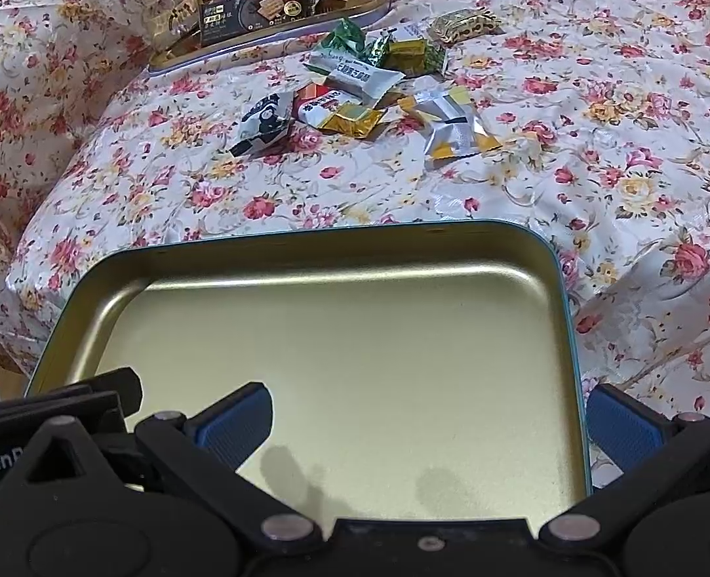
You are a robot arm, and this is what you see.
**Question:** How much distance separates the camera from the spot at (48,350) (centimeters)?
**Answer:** 28.1 cm.

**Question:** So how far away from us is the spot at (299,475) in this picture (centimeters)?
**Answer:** 22.8 cm.

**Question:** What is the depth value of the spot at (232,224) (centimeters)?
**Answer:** 32.9 cm.

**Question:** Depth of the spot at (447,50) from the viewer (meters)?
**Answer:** 0.419 m.

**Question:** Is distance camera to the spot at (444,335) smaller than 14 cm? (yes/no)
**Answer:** No.

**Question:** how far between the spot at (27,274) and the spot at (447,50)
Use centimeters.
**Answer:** 44.8 cm.

